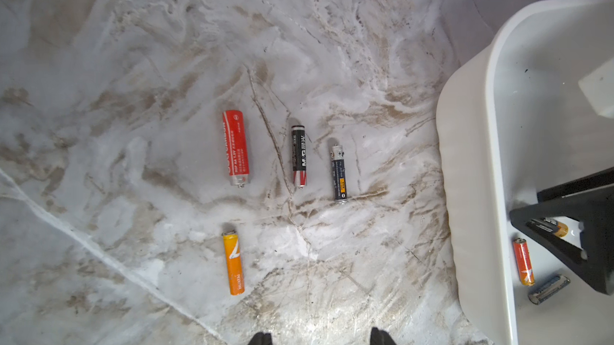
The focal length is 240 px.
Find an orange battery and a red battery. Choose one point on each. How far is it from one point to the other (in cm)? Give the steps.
Orange battery: at (231, 240), depth ≈ 17.5 cm
Red battery: at (233, 122), depth ≈ 16.7 cm
Gap in the image plane ≈ 7.7 cm
Depth gap = 17.5 − 16.7 = 0.8 cm
Total distance = √(gap in the image plane² + depth gap²) = √(7.7² + 0.8²) = 7.7 cm
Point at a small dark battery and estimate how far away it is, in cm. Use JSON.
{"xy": [338, 153], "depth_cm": 18.7}
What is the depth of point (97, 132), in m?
0.16
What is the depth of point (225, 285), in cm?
18.6
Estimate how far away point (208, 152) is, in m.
0.18
